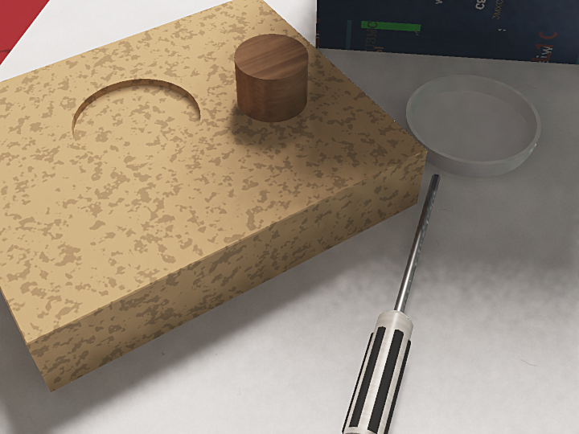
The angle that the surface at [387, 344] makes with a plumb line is 83 degrees.
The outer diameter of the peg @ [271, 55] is 1.2 inches.
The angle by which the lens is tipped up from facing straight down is 41 degrees.
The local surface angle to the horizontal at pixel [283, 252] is 90 degrees.
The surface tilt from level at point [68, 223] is 0 degrees.
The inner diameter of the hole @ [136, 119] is 2.1 inches.
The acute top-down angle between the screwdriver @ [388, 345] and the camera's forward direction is 18 degrees.
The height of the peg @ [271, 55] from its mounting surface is 0.9 inches.
